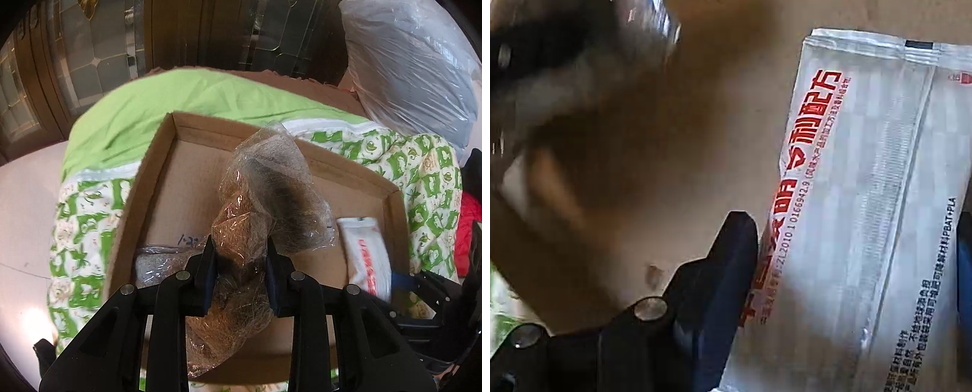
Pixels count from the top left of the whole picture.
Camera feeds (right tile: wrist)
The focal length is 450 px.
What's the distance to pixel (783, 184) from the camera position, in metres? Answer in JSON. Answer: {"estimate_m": 0.114}
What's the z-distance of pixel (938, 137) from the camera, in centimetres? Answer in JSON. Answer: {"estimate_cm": 10.2}
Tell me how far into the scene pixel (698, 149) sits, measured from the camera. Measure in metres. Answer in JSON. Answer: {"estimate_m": 0.150}
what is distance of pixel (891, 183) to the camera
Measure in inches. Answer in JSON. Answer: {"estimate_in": 4.0}
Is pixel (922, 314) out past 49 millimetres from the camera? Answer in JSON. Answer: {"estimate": true}
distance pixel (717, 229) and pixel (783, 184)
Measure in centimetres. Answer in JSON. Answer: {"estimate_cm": 3.6}
